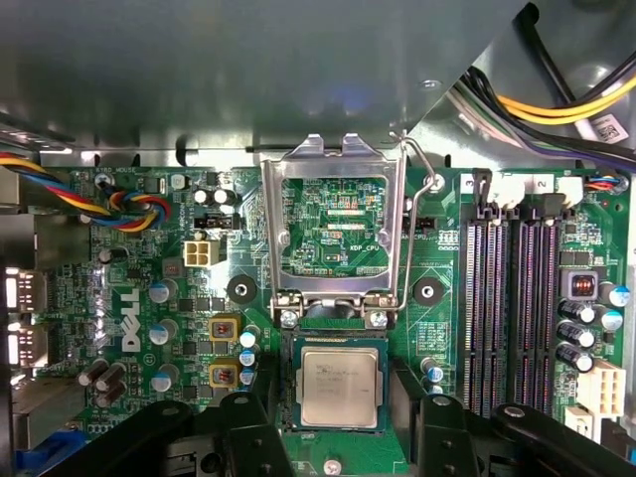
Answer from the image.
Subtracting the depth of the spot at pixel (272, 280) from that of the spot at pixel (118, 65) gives -6.9 cm.
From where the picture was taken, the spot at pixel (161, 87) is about 9.1 cm away.
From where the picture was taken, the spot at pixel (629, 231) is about 15.6 cm away.
